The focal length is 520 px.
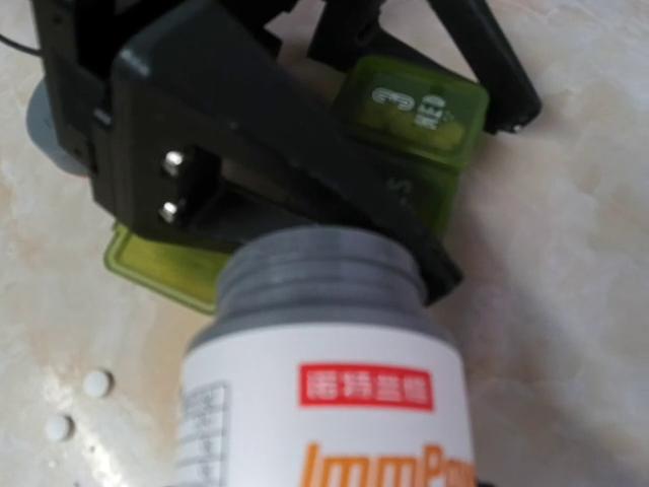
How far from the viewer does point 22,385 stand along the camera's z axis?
5.95 inches

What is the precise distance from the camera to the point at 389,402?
0.067 m

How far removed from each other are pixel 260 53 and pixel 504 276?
94 millimetres

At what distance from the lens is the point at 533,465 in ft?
0.401

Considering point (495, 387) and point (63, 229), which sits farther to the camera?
point (63, 229)

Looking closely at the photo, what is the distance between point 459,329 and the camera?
5.46 inches

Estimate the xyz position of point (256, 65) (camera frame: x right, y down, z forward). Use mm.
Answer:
(-11, -31, 86)

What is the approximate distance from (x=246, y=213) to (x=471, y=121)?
2.60 inches

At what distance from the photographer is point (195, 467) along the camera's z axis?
0.068 meters

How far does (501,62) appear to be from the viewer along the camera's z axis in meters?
0.138

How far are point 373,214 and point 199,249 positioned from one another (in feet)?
0.165

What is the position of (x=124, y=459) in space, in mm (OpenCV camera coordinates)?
(-56, 62, 138)

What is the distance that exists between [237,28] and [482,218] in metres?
0.095

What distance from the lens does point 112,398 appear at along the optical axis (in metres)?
0.146

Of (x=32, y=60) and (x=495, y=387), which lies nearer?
(x=495, y=387)

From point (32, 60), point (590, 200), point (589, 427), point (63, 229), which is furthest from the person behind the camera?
point (32, 60)

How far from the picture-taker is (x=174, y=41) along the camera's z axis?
7.8 centimetres

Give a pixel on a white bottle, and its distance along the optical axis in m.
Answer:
(325, 405), 0.066 m
